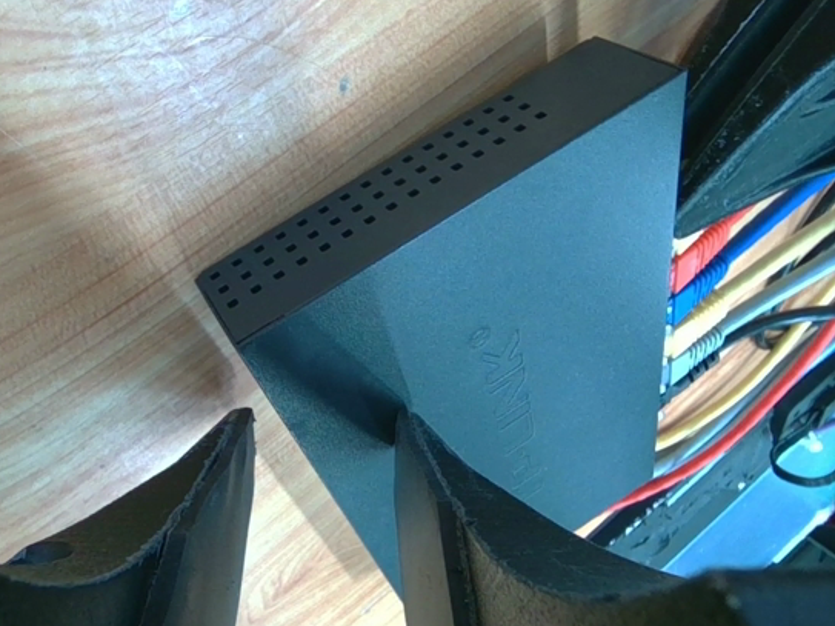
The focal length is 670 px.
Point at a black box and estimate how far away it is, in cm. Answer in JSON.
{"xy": [449, 296], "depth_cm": 13.3}
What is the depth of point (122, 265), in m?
0.122
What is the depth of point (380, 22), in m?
0.124
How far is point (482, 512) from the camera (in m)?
0.088
